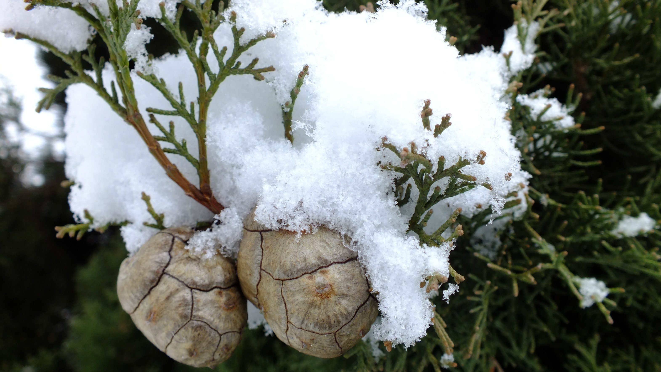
the snow clump at [549, 107] compared to the conifer sprig at [428, 179], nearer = the conifer sprig
width of the conifer sprig at [428, 179] = 19 mm
the snow clump at [549, 107] overall length = 18 mm
the conifer sprig at [428, 179] maximum length = 30 mm
the cypress cone at [307, 287] to the snow clump at [549, 107] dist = 83 mm
the cypress cone at [307, 287] depth (from camera) = 87 mm
approx. length of the cypress cone at [307, 287] = 33 mm
